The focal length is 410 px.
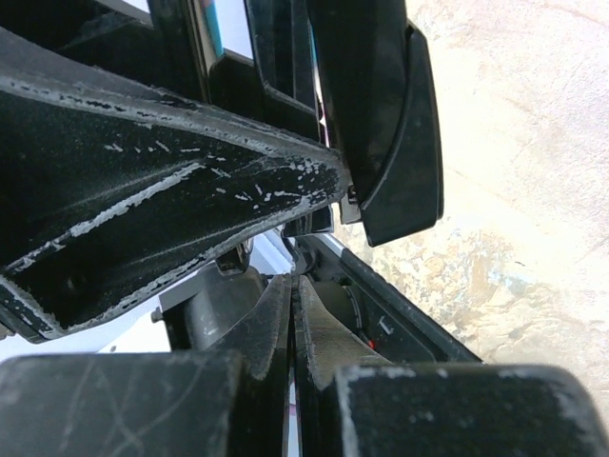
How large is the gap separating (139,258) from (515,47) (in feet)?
0.68

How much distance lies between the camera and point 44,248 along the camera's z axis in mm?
88

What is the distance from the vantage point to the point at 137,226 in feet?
0.33

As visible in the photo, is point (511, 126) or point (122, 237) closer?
point (122, 237)

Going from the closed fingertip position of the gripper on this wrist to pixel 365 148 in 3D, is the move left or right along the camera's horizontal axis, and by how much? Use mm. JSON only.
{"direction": "right", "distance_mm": 20}

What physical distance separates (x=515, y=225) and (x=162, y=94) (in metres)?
0.20

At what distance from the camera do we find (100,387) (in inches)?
1.24

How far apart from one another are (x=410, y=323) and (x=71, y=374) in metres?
0.28

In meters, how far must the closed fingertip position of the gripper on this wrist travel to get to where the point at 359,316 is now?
0.18

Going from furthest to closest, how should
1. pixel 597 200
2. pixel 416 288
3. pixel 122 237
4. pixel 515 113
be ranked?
pixel 416 288 > pixel 515 113 > pixel 597 200 > pixel 122 237

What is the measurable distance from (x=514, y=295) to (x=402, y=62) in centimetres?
17.7

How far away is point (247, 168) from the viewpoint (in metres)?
0.10

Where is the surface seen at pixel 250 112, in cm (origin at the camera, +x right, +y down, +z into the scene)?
(-1.4, -3.0, 10.6)

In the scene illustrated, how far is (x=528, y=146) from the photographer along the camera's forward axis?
21.0 centimetres

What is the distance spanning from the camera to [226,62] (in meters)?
0.10

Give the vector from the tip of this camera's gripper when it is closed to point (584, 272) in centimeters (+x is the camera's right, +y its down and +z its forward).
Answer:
(13.5, -0.8, 4.4)

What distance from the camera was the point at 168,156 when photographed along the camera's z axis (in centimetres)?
9.1

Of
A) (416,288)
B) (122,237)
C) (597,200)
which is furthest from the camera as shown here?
(416,288)

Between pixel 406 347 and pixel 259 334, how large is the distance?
22.3 cm

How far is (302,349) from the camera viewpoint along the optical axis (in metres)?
0.08

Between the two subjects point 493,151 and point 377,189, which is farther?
point 493,151

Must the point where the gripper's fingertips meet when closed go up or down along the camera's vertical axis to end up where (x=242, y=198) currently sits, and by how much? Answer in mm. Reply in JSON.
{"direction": "up", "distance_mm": 36}

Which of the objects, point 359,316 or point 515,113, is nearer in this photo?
point 515,113

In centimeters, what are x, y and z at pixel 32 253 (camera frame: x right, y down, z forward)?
(-5.9, 0.5, 8.7)

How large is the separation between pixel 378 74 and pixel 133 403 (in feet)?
0.28

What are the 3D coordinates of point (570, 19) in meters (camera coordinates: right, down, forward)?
(0.119, -0.094, 0.187)

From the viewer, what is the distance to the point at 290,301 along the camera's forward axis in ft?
0.37
